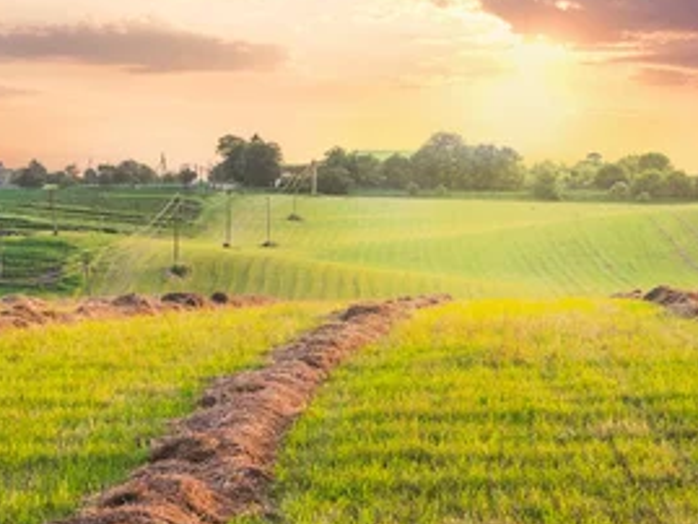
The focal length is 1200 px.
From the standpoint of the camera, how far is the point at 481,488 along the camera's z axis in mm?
11295

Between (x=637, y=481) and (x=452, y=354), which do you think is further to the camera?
(x=452, y=354)

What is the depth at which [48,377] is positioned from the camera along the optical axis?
19320 mm

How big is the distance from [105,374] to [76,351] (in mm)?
3261

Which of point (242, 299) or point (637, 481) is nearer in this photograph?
point (637, 481)

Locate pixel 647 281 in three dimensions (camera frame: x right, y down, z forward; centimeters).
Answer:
(1900, 128, 7505)

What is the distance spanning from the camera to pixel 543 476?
11.7 meters

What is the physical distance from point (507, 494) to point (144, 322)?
65.0 feet

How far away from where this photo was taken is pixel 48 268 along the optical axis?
78.9 meters

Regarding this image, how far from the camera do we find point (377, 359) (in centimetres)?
2122

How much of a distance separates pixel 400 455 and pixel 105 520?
3.85 m

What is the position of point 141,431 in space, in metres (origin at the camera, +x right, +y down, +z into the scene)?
(-2.44, 2.01, 14.62)

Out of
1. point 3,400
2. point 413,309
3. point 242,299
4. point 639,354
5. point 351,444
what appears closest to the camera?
point 351,444

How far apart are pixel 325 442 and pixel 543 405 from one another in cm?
335

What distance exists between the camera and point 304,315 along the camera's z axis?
3151cm

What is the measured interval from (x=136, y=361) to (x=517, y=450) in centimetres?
988

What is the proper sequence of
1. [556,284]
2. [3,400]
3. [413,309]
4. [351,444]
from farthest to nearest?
1. [556,284]
2. [413,309]
3. [3,400]
4. [351,444]

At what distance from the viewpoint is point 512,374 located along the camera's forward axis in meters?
18.9

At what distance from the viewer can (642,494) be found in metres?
10.9

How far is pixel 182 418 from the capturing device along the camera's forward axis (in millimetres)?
15164

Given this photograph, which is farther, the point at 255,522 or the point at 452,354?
the point at 452,354

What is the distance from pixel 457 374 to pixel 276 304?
2193cm

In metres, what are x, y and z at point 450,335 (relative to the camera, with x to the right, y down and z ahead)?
(2.12, 1.54, 24.89)
